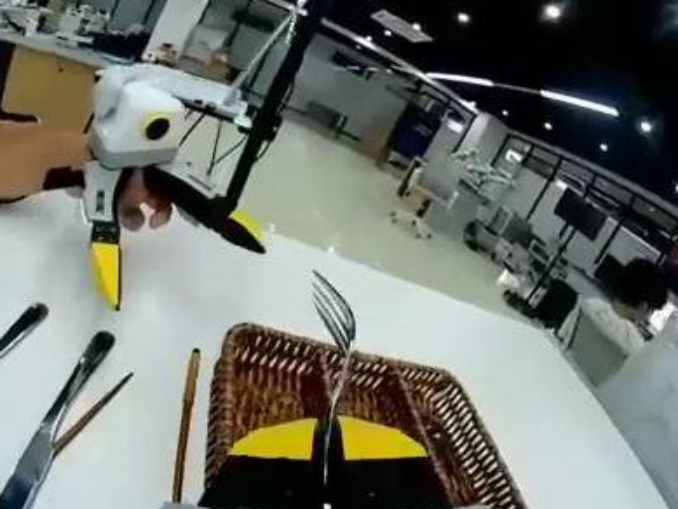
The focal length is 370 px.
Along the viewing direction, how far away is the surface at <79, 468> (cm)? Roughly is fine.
17
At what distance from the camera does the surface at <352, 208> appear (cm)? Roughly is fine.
383
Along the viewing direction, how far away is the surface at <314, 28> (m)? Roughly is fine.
0.65
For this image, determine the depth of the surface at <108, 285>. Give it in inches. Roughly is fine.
8
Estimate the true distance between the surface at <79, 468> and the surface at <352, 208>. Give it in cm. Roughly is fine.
373
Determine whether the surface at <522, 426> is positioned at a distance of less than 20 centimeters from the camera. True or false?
false
